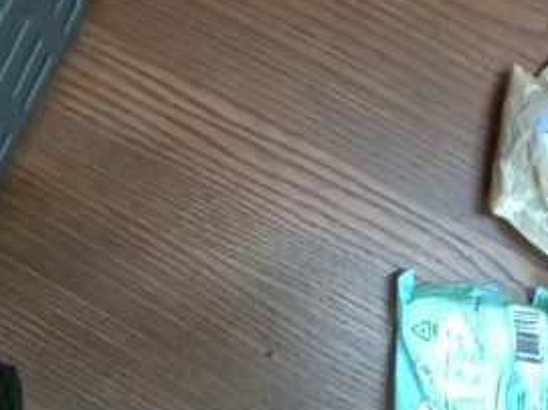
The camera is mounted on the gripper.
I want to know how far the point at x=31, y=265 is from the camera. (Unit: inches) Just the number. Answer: 12.4
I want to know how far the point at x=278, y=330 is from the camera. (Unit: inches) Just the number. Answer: 12.4
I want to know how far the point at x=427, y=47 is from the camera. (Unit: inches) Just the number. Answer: 13.1
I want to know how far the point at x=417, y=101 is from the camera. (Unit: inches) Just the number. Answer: 12.9
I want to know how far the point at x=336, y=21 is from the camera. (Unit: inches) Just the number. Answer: 13.1
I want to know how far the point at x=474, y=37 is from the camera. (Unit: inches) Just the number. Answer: 13.1
